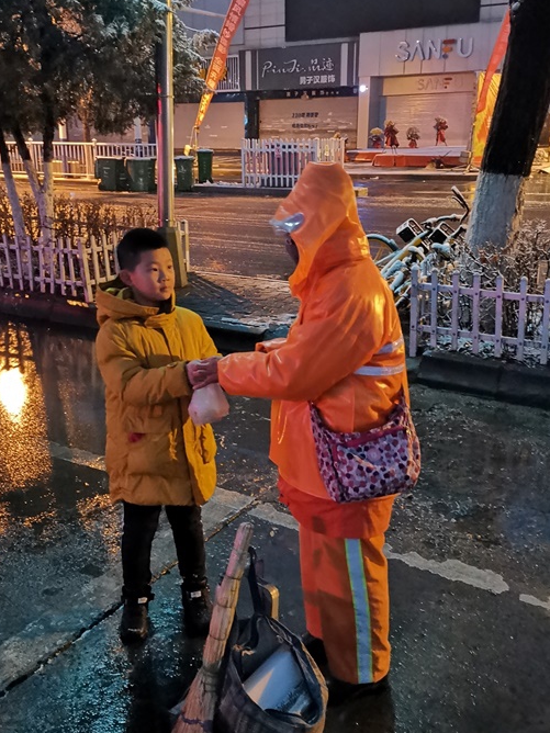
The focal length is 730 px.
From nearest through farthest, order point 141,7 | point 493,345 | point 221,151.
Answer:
1. point 493,345
2. point 141,7
3. point 221,151

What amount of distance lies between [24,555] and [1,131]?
637cm

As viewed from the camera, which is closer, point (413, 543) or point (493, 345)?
point (413, 543)

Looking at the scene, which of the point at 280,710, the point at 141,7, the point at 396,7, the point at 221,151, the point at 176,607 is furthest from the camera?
the point at 221,151

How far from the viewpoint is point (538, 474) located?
175 inches

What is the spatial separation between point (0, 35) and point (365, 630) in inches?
281

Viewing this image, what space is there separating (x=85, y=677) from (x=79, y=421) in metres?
2.77

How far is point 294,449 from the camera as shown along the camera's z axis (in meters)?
2.47

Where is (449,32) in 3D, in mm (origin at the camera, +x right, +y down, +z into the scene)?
(6404, -12272, 26458)

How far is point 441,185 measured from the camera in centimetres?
2014

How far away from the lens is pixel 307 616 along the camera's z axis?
2.74m

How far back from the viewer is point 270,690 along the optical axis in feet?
7.33

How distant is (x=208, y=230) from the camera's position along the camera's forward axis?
13615mm

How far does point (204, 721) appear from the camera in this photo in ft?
7.10

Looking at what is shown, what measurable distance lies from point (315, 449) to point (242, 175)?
2052 centimetres

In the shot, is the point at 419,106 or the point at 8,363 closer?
the point at 8,363

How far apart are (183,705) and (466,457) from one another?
2866 millimetres

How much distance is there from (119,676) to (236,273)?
724cm

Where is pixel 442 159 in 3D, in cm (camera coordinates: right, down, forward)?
(594, -734, 2568)

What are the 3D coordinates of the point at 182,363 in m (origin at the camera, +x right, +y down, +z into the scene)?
(-0.33, -0.01, 2.58)

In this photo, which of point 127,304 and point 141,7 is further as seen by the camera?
point 141,7

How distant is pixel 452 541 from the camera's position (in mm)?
3742

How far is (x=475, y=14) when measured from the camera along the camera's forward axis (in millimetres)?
25945
